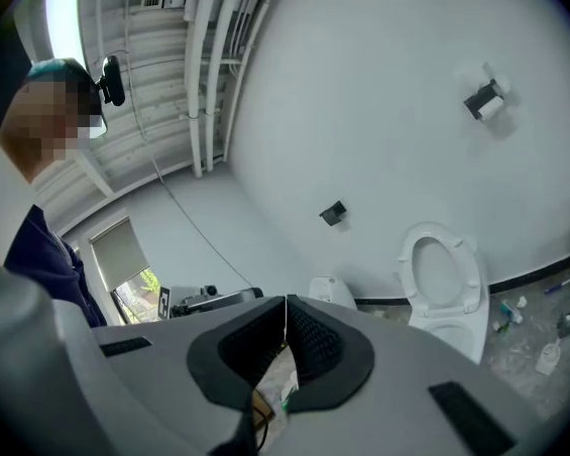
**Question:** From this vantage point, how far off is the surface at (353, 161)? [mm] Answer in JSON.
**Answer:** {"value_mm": 862}

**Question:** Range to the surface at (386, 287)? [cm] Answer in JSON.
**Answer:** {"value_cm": 113}

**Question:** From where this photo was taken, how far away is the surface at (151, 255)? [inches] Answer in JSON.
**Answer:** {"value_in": 54}

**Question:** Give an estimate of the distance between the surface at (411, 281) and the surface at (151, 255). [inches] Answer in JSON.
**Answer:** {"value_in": 88}

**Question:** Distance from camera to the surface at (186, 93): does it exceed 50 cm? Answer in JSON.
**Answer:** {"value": true}

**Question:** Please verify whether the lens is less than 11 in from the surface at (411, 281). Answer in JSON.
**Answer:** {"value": false}

